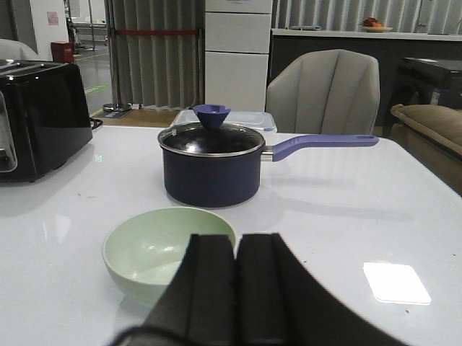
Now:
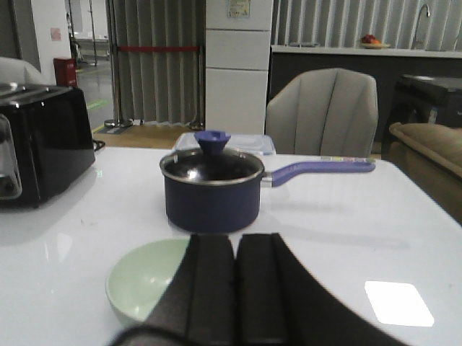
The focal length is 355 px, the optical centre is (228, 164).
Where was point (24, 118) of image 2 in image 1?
[18, 90]
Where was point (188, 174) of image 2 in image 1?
[186, 146]
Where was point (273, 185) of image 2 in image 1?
[273, 159]
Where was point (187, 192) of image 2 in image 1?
[186, 165]
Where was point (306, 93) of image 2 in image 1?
[307, 74]
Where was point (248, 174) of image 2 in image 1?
[249, 147]
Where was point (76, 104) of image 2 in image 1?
[71, 81]
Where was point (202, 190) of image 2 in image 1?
[201, 162]
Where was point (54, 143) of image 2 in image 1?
[50, 117]
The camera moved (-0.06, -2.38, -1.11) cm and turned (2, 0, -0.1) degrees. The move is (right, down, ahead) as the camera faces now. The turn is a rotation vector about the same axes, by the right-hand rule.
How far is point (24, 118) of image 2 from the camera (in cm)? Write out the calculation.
Same point in image 1: (18, 90)
Lens distortion: small
With the camera's turn undone = (18, 90) rotated by (-2, 0, 0.1) degrees = (20, 102)
Disparity in y = 102 - 118 = -16 px
Pixels from centre = 102 - 164 = -62 px
Depth = (focal length * move down - pixels from centre * move ahead) / disparity = (355 * (-2.38) - (-62) * (-1.11)) / (-16) = (-844.9 - 68.82) / (-16) = -913.72 / (-16) = 57.1 cm
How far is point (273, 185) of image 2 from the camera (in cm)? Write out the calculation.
Same point in image 1: (273, 159)
Lens distortion: small
With the camera's turn undone = (273, 159) rotated by (-2, 0, 0.1) degrees = (273, 171)
Disparity in y = 171 - 185 = -14 px
Pixels from centre = 171 - 164 = 7 px
Depth = (focal length * move down - pixels from centre * move ahead) / disparity = (355 * (-2.38) - 7 * (-1.11)) / (-14) = (-844.9 - (-7.77)) / (-14) = -837.13 / (-14) = 59.8 cm
